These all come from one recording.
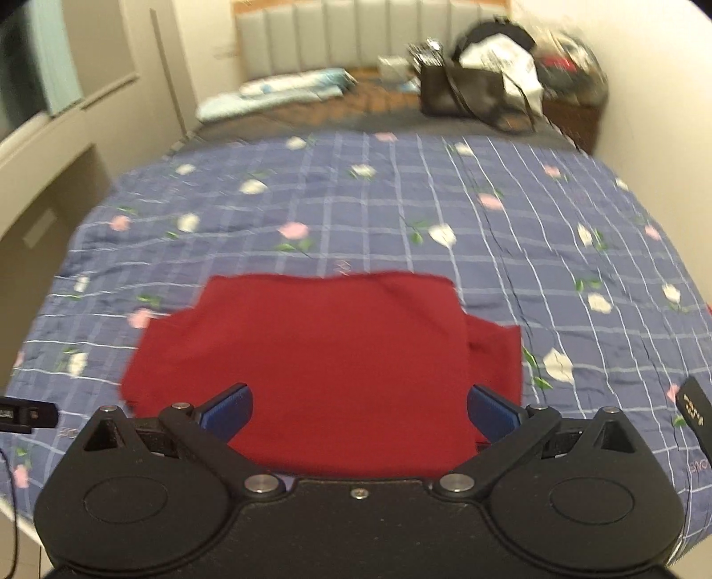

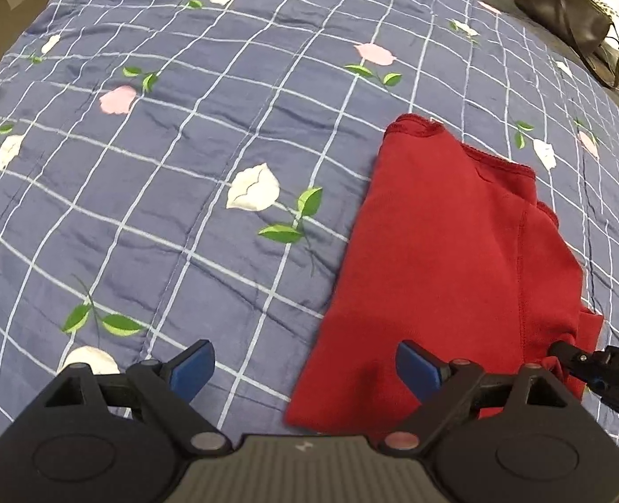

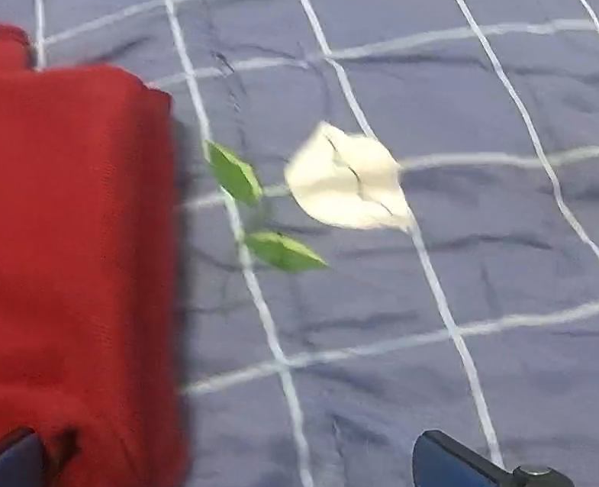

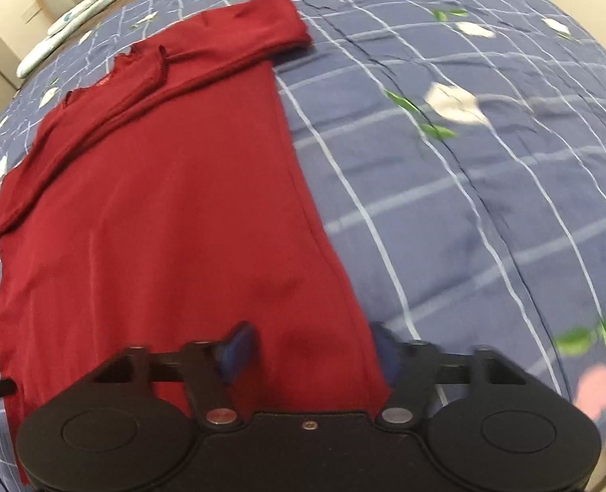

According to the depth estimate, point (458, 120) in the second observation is 335 mm from the camera.
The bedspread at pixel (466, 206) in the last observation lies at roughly 165 mm from the camera.
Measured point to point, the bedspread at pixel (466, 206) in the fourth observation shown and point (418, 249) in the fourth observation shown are 46 mm apart.
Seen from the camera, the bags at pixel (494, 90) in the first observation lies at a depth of 871 mm.
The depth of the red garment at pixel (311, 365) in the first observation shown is 386 mm.
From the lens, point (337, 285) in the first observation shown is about 469 mm away.
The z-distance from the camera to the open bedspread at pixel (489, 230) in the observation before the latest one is 200 mm.
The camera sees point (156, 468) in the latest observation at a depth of 37 mm.
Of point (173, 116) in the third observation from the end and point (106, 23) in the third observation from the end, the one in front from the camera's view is point (173, 116) in the third observation from the end.
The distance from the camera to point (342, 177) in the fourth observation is 184 mm.
